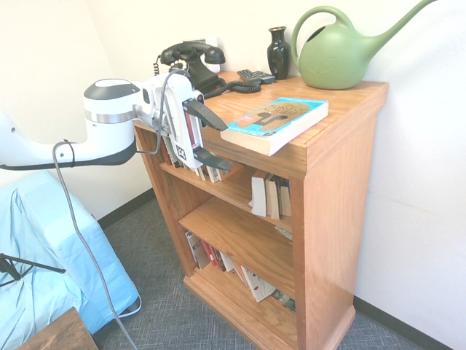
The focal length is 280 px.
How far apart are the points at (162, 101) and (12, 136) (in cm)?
25.4
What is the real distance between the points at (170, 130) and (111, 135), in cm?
12.0
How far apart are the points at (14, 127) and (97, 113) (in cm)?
13.5
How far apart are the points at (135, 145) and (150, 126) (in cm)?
7.7
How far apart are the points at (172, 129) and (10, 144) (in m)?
0.274
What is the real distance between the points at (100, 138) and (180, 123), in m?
0.178
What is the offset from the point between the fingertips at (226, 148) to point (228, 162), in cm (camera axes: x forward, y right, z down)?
3.3, 0.5, 2.3
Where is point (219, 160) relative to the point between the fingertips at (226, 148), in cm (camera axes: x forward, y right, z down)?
3.9, -1.4, 2.0
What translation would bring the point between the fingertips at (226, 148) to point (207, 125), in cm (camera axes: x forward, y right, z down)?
-1.8, -3.2, -3.8
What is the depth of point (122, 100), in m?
0.565
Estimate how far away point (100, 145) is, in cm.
58.9
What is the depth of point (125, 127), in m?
0.593
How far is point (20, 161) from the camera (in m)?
0.496
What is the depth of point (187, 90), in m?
0.507
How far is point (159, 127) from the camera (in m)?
0.591
